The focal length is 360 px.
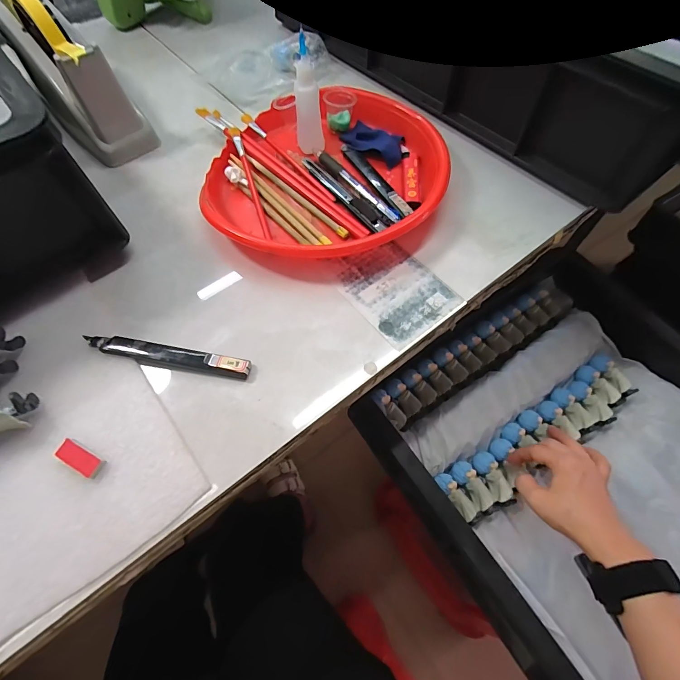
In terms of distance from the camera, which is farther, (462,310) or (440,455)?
(440,455)

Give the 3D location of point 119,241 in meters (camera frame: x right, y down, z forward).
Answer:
(-0.204, -0.090, 0.330)

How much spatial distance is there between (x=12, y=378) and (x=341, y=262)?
28.8cm

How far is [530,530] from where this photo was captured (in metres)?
0.404

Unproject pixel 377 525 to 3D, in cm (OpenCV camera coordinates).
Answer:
(9.1, 44.5, 85.9)

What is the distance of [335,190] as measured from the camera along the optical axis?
371 millimetres

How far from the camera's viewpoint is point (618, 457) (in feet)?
1.456

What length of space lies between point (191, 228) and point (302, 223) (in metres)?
0.114

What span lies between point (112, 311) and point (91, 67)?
25.0cm

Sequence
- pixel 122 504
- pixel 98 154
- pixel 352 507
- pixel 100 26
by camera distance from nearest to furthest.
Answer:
pixel 122 504
pixel 98 154
pixel 100 26
pixel 352 507

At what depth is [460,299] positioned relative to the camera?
0.320 m

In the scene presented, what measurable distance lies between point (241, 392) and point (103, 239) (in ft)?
0.634

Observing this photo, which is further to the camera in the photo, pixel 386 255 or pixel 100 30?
pixel 100 30

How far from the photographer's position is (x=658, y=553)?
0.392 metres

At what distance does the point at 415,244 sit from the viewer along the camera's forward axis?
1.155 ft

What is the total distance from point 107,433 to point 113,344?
2.86 inches

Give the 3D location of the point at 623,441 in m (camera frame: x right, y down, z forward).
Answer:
(0.356, 0.127, 0.449)

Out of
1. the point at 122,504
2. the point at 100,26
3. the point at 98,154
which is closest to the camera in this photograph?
the point at 122,504

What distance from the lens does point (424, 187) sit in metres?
0.367

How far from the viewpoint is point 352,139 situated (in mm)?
416

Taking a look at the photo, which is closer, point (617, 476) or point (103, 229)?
point (103, 229)

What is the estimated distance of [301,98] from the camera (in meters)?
0.373

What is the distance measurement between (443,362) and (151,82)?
1.854 feet
